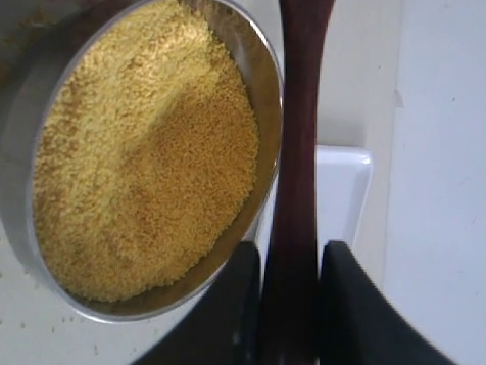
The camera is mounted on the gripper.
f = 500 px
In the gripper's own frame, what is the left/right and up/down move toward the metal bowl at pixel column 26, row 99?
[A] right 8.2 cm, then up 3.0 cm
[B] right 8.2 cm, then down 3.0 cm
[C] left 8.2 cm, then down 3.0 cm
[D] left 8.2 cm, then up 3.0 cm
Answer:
[D] left 8.2 cm, then up 3.0 cm
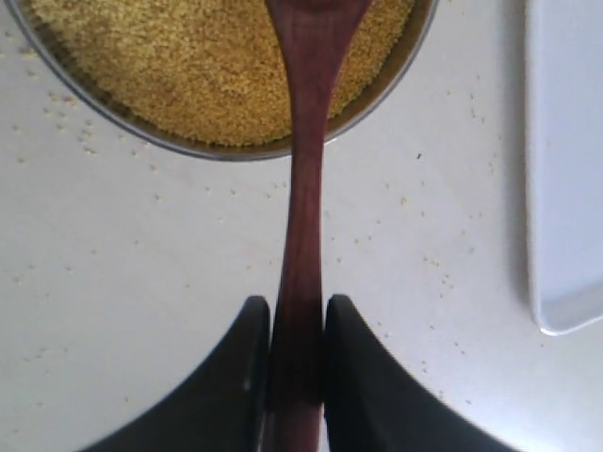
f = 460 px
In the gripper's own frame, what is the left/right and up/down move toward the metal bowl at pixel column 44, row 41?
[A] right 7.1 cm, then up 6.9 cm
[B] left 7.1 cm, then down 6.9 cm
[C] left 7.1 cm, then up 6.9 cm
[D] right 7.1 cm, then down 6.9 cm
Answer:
[C] left 7.1 cm, then up 6.9 cm
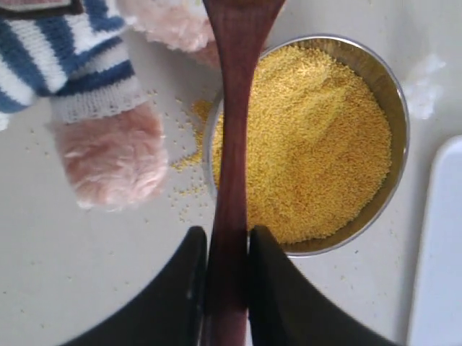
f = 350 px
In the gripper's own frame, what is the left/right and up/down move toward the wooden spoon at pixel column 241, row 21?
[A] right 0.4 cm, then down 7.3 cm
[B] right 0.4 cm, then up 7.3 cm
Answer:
[B] right 0.4 cm, then up 7.3 cm
